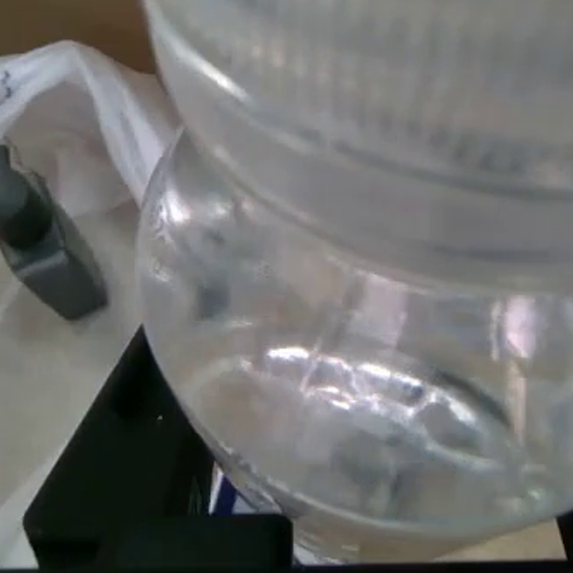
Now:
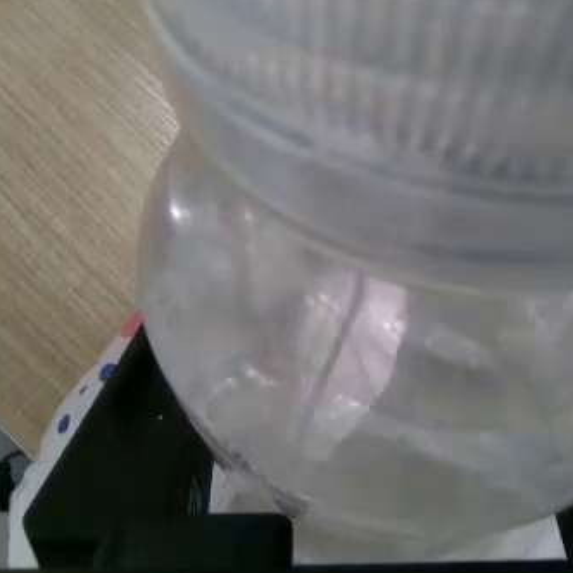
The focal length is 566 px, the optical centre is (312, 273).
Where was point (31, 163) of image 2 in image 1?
out of view
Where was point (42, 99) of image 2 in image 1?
out of view
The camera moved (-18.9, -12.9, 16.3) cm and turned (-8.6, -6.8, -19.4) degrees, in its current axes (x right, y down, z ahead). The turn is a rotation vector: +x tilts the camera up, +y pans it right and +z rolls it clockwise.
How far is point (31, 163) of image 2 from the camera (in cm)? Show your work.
Match in image 1: out of view, so can't triangulate
Depth ≈ 22.6 cm
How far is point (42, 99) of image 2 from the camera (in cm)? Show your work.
Match in image 1: out of view, so can't triangulate
Depth ≈ 23.1 cm
